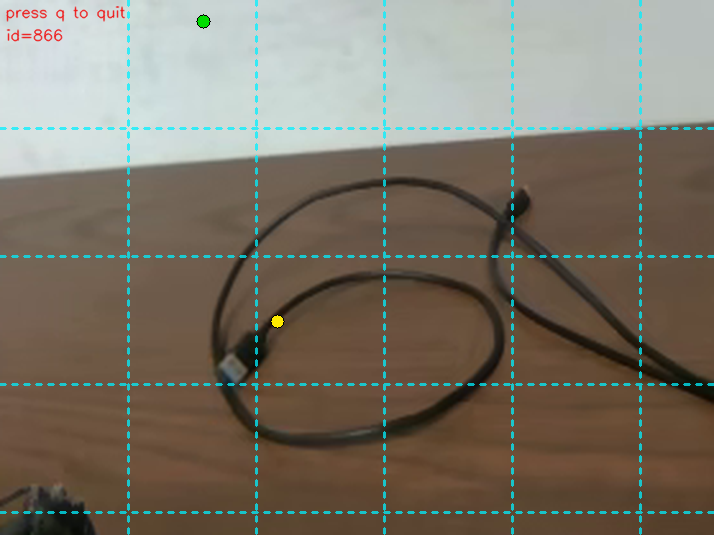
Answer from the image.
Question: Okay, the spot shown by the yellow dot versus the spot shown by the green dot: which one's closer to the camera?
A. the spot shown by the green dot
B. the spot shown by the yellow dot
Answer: B. the spot shown by the yellow dot

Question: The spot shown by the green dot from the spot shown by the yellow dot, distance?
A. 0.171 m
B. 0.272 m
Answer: B. 0.272 m

